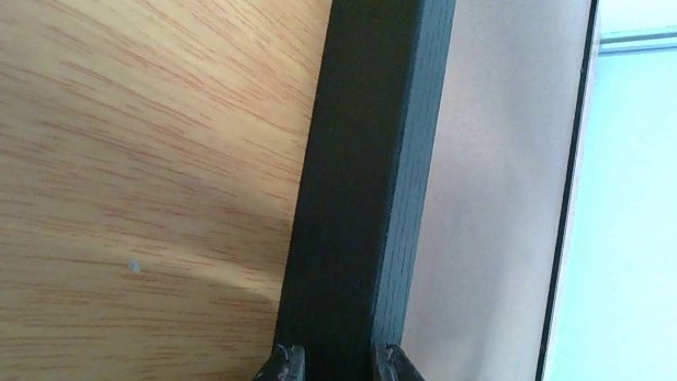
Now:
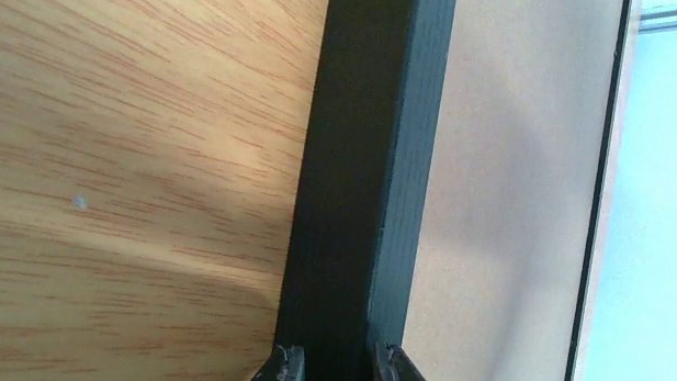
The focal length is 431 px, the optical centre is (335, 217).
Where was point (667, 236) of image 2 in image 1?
[623, 247]
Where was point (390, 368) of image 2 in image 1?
on the gripper
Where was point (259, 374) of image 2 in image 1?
on the gripper
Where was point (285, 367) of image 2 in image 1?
on the gripper
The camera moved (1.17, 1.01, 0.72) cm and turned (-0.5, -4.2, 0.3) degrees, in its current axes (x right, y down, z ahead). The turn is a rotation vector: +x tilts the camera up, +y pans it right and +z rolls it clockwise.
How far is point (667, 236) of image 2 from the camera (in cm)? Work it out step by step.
Match in image 1: (623, 247)
Lens distortion: small
Corrected for the turn = (623, 247) rotated by (0.5, 4.2, -0.3) degrees = (671, 243)
Parallax in y = 243 - 236 = 7 px, too small to triangulate
Depth by eye: about 63.4 cm
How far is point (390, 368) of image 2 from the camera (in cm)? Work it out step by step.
Match in image 1: it moves with the camera, so can't triangulate
Depth by eye: about 8.0 cm
